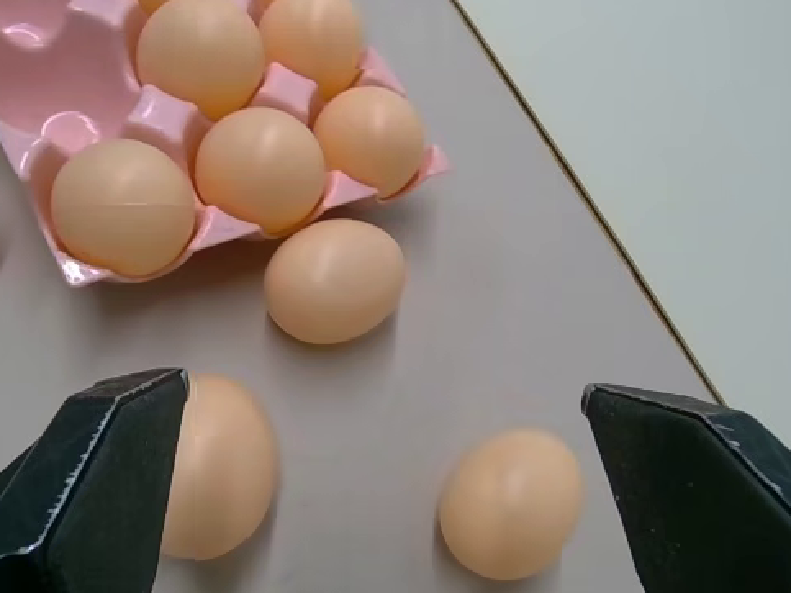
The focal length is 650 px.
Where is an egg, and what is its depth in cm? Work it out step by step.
Position in the image: (510, 505)
Edge pixels: (477, 573), (547, 432)
Size in the image = sqrt((547 - 477)^2 + (573 - 432)^2) = 157 px
Physical size ≈ 4.5 cm
Depth = focal length * physical size / size in the image = 650 * 4.5 / 157 = 18.6 cm
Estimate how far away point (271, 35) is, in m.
0.22
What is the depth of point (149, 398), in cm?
8.4
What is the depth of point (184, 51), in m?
0.20
